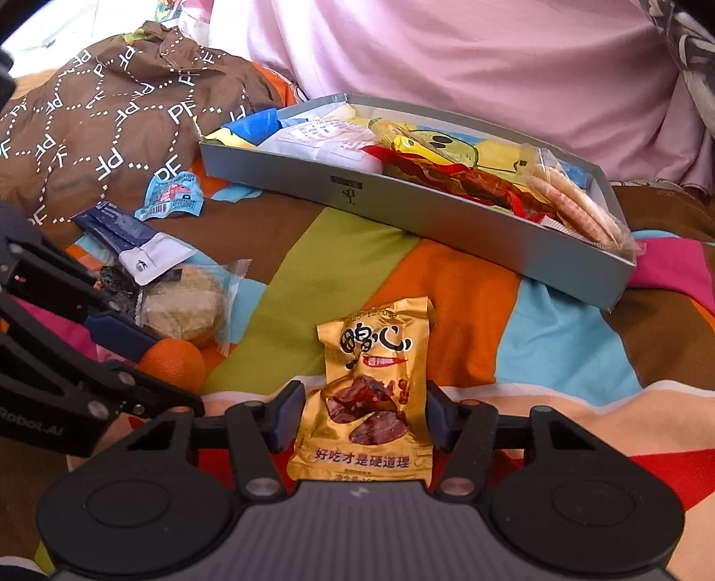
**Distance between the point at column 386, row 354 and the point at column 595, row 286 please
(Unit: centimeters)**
12.8 centimeters

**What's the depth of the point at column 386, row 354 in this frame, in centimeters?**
15.1 centimeters

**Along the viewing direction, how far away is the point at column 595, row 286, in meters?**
0.155 meters

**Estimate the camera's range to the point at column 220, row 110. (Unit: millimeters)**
287 millimeters

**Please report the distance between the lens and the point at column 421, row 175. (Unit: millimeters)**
197 millimeters

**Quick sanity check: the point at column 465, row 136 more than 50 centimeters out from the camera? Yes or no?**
no

